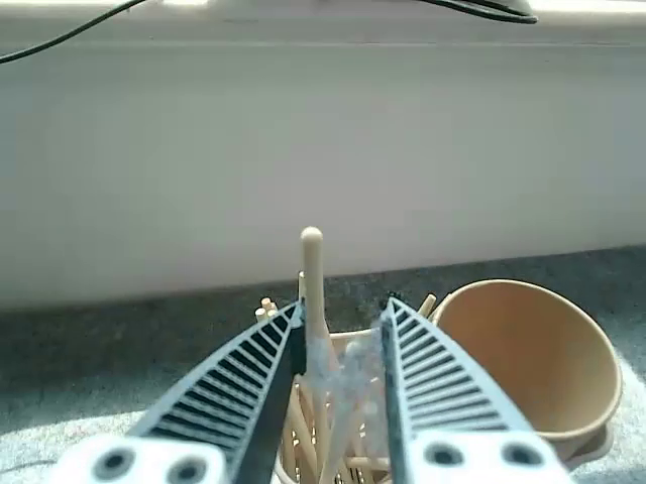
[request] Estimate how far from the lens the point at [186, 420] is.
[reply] 86 mm.
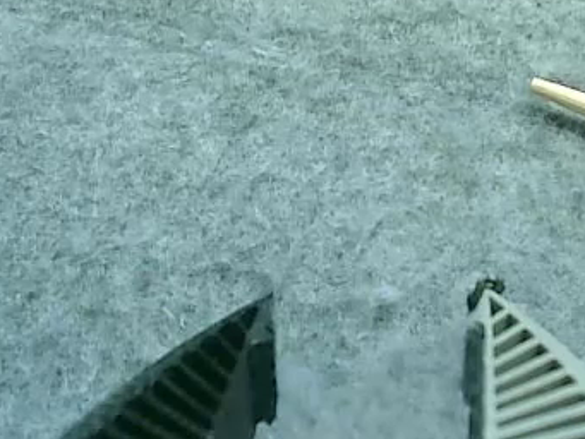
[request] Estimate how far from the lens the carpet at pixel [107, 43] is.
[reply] 210 mm.
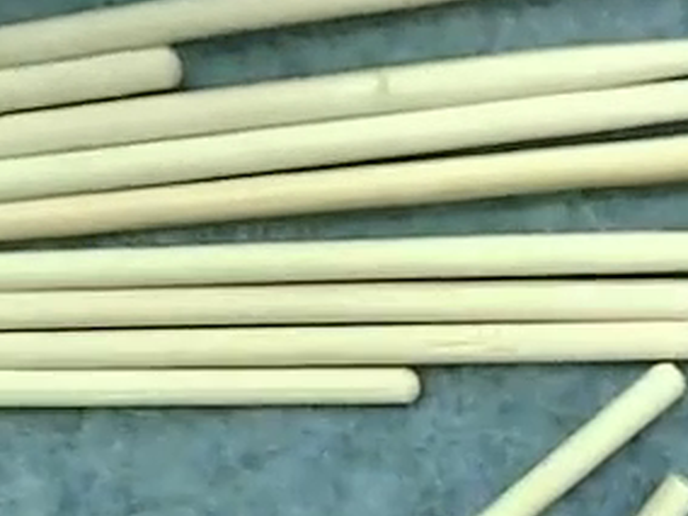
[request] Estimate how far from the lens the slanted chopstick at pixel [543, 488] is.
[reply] 156 mm.
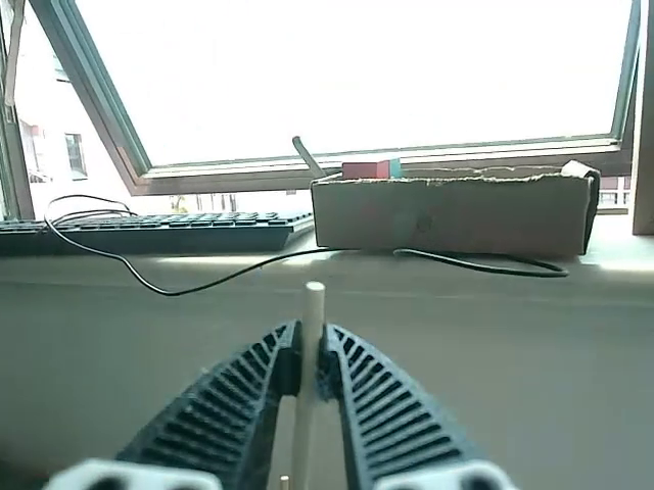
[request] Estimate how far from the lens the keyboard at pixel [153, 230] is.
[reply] 375 mm.
